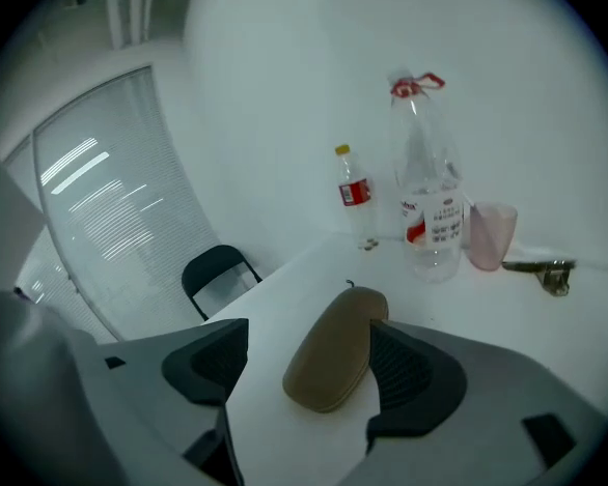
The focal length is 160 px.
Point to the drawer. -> I don't see the drawer anywhere in the frame.
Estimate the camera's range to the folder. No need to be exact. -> The camera can't see the folder from here.
